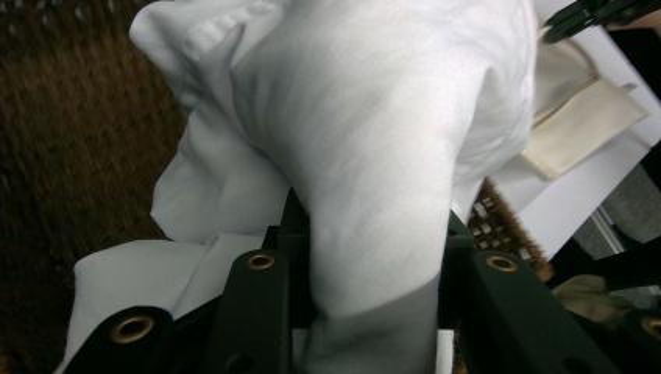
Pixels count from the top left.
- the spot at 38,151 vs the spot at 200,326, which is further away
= spot at 38,151
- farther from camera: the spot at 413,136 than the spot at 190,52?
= no
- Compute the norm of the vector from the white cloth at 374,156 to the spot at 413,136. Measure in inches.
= 0.4
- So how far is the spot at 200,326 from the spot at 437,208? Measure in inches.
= 2.2
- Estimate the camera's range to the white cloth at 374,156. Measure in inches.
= 3.0
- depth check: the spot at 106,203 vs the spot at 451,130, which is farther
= spot at 106,203
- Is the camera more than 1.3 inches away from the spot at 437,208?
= yes
